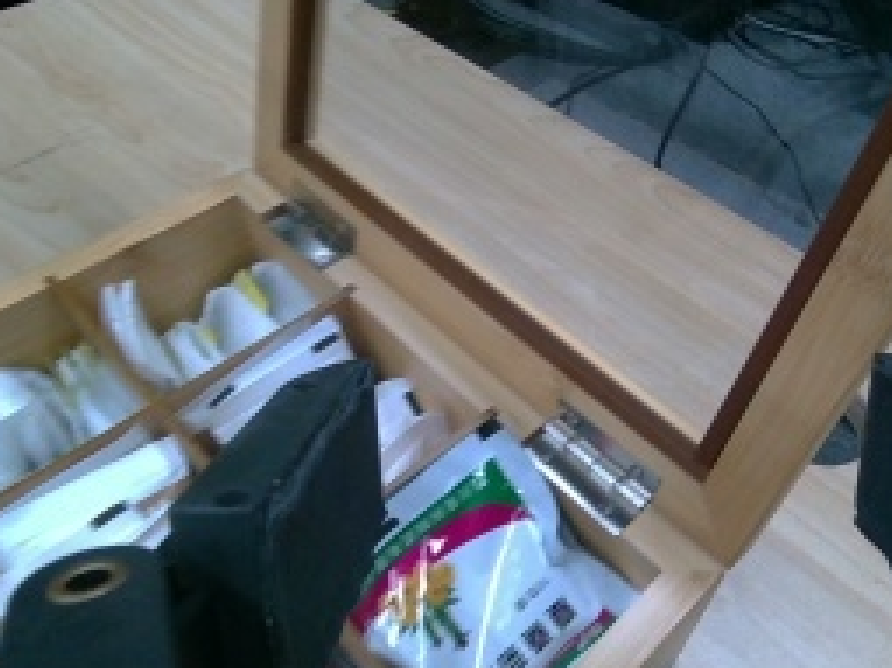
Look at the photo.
<question>Would a small pan to the left move the lid closer to the edge of the picture?</question>
<answer>yes</answer>
<question>If the robot kept only the right half of the image, would the hinge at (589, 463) still be visible?</question>
<answer>yes</answer>
